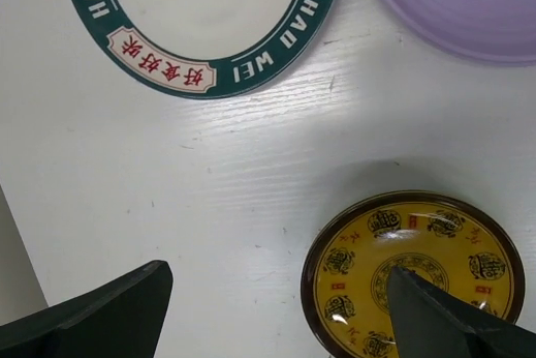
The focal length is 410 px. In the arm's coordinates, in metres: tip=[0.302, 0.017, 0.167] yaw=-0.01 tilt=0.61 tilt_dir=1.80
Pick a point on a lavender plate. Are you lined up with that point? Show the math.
Lavender plate: pixel (506, 20)
Going straight down, the gripper lands at: (320, 189)
Error right in the picture ≈ 0.107 m
Error up in the picture ≈ 0.107 m
Picture right, in the arm's axes = (cos(yaw), sin(yaw)) = (cos(-0.01), sin(-0.01)) = (1.000, -0.010)
Picture up, in the arm's axes = (-sin(yaw), cos(yaw)) = (0.010, 1.000)
Move = error right × picture right + error up × picture up = 0.107 × (1.000, -0.010) + 0.107 × (0.010, 1.000) = (0.108, 0.106) m
New position = tip + move = (0.302, 0.017) + (0.108, 0.106) = (0.410, 0.123) m
Distance to move = √(0.108² + 0.106²) = 0.151 m
Lined up (within 0.02 m)? 0.151 ≥ 0.02, so no
